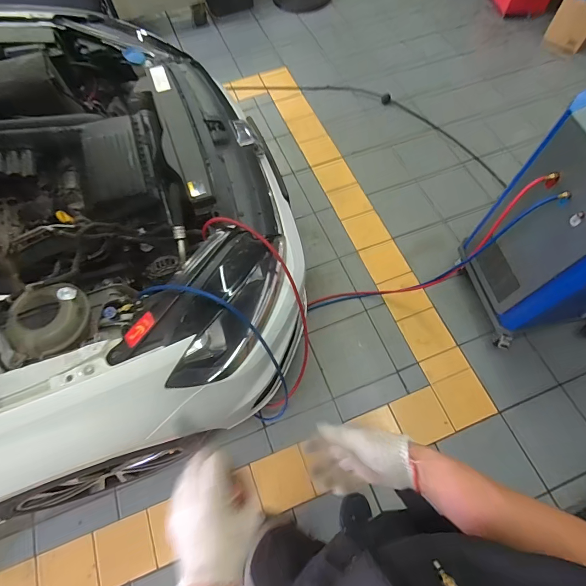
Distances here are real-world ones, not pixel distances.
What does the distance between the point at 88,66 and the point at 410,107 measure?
1.758m

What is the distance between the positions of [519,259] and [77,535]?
71.51 inches

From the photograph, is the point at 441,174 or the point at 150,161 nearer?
the point at 150,161

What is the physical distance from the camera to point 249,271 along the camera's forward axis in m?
0.955

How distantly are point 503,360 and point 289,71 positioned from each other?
2111 mm

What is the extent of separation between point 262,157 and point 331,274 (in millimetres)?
699

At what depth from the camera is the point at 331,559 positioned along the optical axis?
474mm

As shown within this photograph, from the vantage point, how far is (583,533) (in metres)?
0.358

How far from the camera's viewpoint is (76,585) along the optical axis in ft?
3.822

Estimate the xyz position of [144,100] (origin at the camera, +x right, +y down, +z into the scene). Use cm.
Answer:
(-48.9, -63.3, 114.8)

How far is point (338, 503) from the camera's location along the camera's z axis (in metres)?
1.283

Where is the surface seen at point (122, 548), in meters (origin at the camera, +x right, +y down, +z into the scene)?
(-0.598, 0.896, 1.223)

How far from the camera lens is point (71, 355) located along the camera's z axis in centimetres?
73.4

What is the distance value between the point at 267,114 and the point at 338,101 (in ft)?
1.415

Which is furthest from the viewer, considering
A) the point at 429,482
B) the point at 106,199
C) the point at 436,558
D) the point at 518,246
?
the point at 518,246

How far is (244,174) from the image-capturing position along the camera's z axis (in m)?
1.112

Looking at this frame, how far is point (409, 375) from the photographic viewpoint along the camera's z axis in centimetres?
148.7

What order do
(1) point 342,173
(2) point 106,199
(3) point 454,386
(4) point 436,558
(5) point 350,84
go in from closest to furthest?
1. (4) point 436,558
2. (2) point 106,199
3. (3) point 454,386
4. (1) point 342,173
5. (5) point 350,84

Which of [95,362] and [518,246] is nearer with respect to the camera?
[95,362]

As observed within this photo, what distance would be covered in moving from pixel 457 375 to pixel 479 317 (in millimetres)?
287

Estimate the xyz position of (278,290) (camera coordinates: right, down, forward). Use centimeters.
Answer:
(-4.3, -0.7, 103.2)

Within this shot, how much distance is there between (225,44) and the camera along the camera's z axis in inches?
94.89
